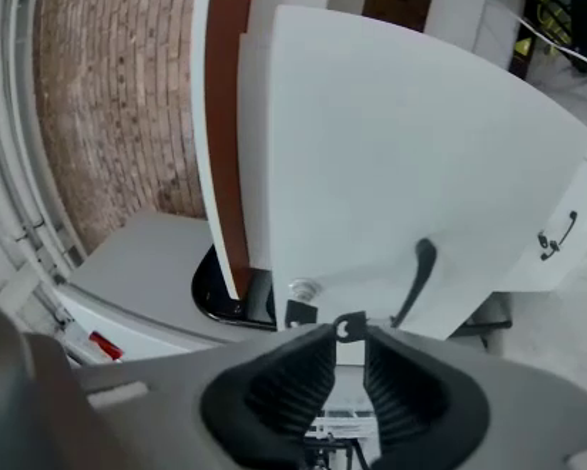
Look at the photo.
Q1. Estimate depth: pixel (258, 54).
Options: 0.103 m | 0.058 m | 0.182 m
A1. 0.182 m

Q2. does pixel (160, 312) exceed 1.4 m in distance from the camera
Options: No | Yes
A2. No

Q3. depth of pixel (517, 43)
Options: 0.789 m | 0.297 m | 1.286 m | 0.484 m
A3. 0.297 m

Q4. Assess if pixel (175, 134) is at a larger distance from the camera than pixel (500, 302).
Options: No | Yes
A4. Yes

Q5. Which has more distance from the camera: pixel (168, 309) or pixel (191, 272)?
Options: pixel (168, 309) | pixel (191, 272)
A5. pixel (191, 272)

